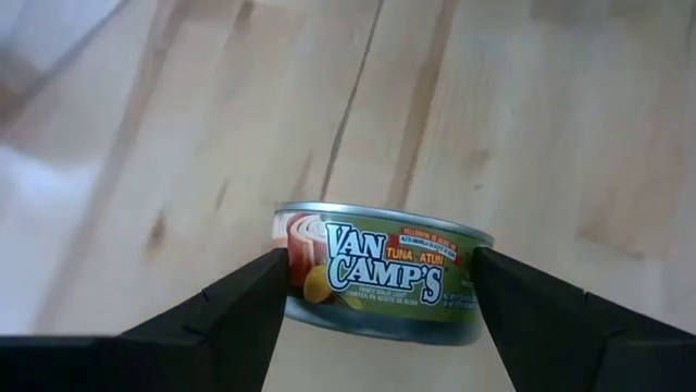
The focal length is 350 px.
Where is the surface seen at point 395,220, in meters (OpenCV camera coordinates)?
(0.012, 0.006, 0.096)

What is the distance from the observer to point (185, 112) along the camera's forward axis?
0.202m

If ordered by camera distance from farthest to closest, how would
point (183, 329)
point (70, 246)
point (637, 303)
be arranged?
point (70, 246)
point (637, 303)
point (183, 329)

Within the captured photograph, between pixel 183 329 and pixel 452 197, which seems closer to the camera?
pixel 183 329

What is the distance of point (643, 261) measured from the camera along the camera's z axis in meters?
0.171

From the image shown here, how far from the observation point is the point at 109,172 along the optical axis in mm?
197

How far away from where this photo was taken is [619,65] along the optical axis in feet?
0.633

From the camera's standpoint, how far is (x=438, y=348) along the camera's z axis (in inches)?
6.64

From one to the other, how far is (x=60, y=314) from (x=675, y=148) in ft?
1.091

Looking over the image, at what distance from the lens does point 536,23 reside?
0.201 meters

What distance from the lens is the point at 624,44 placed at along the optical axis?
19.5 cm

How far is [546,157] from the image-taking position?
185mm

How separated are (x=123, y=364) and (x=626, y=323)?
0.077 meters

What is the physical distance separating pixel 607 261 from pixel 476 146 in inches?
3.35

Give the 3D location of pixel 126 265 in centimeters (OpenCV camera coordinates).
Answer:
(-11.9, 3.5, 18.6)

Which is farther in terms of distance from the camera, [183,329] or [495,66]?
[495,66]

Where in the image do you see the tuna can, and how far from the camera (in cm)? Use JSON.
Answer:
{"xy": [381, 272], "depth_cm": 9.4}

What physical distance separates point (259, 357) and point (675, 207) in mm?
210
